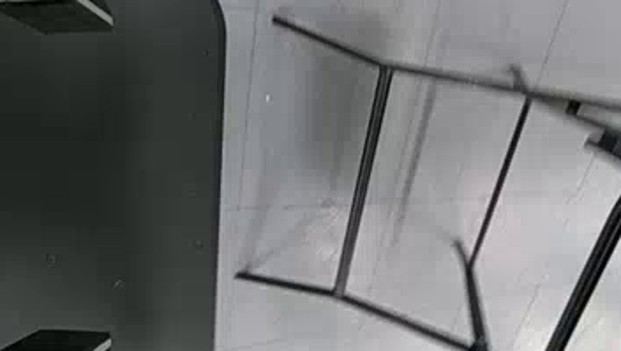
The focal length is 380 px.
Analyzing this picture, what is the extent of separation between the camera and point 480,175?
1.100 m

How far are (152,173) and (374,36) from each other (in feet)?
1.928

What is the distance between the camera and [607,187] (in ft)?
4.590

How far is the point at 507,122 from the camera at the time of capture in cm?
106.3

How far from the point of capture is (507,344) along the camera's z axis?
60.86 inches

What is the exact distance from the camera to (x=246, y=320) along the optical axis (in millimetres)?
950

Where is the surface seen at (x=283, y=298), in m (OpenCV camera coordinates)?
(-0.071, 0.317, 0.973)

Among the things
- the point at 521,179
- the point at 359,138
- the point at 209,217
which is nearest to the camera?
the point at 209,217

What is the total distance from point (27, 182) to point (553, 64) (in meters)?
1.202

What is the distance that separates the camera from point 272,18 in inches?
27.91

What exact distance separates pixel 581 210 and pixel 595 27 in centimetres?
65.4

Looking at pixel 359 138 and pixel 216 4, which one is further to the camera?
pixel 359 138

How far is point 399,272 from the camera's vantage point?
111.4cm

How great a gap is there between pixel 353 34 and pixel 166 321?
62.9 centimetres

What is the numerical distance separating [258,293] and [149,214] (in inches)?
23.00

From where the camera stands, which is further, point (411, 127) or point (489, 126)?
point (489, 126)

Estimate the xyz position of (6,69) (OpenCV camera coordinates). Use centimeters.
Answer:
(-25.2, -8.8, 30.9)

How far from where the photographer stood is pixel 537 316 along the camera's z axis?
1560 millimetres

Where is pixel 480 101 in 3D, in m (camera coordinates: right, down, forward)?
(0.438, -0.191, 0.994)

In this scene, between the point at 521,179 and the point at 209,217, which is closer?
the point at 209,217

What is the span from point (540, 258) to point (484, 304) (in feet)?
0.895

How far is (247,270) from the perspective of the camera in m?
0.897

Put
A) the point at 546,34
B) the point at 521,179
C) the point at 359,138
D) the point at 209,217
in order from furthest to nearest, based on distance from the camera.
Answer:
the point at 521,179 > the point at 546,34 > the point at 359,138 > the point at 209,217
